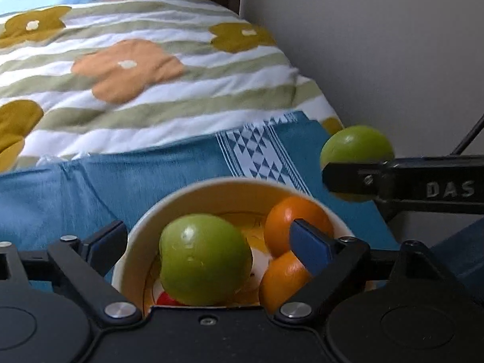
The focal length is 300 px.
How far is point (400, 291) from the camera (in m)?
0.061
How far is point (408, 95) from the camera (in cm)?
66.2
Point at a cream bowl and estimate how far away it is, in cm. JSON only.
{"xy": [149, 228], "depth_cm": 21.7}
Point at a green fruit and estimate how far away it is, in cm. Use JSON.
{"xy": [204, 258], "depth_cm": 16.3}
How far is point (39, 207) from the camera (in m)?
0.244
